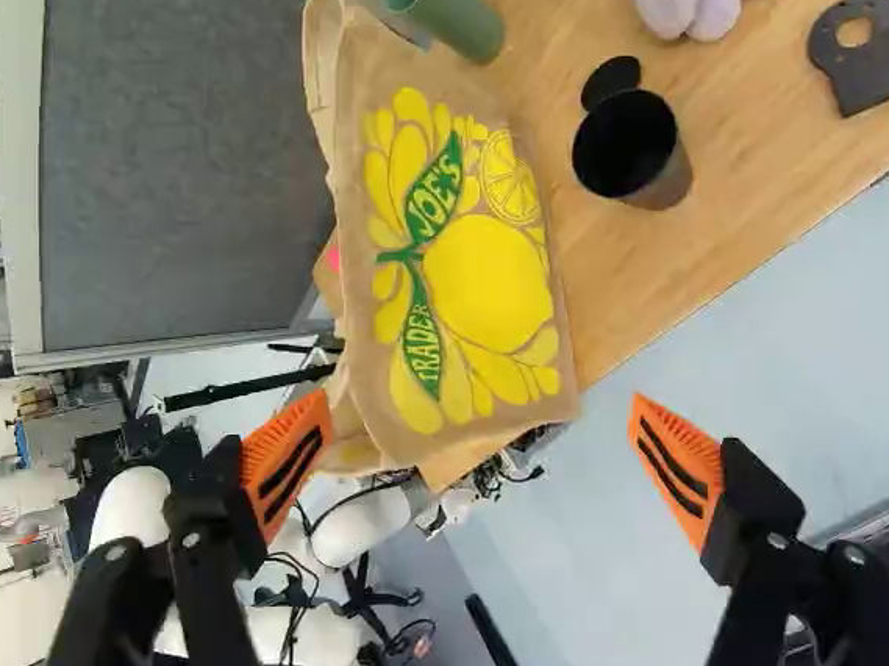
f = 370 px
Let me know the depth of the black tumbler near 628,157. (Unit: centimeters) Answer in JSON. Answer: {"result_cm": 41.2}
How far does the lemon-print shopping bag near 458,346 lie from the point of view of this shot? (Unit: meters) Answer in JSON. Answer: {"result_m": 0.421}
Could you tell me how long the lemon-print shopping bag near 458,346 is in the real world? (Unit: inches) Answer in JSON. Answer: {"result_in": 15.1}
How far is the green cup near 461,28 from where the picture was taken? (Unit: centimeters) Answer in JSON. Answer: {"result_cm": 49.8}
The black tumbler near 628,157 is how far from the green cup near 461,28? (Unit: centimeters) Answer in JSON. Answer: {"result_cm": 29.8}
